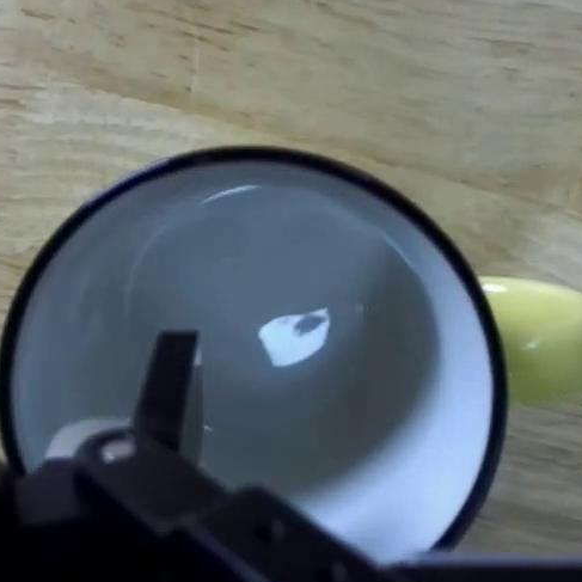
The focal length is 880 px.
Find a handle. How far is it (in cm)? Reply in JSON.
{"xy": [549, 338], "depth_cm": 19.5}
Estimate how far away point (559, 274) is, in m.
0.25
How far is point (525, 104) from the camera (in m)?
0.24
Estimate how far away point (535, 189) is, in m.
0.24
